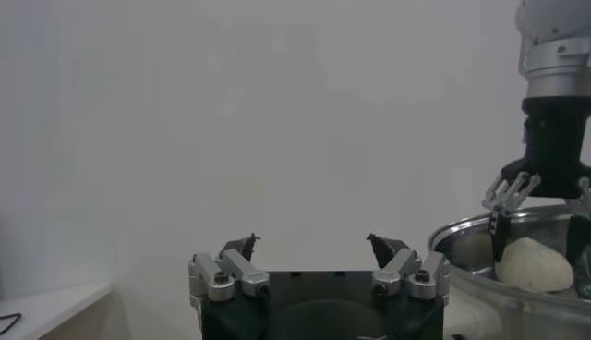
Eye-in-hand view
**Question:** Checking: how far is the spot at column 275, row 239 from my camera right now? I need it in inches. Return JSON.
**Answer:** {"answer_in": 24.8}

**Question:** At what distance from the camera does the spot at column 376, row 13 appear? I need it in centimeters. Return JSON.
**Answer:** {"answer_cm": 57.5}

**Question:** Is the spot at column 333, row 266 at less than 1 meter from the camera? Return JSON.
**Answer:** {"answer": true}

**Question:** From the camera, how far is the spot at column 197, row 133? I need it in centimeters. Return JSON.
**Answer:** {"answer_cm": 61.4}

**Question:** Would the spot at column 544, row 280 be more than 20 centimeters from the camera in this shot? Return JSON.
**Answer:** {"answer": true}

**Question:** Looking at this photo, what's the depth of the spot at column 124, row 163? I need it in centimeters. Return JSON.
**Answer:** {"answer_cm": 62.8}

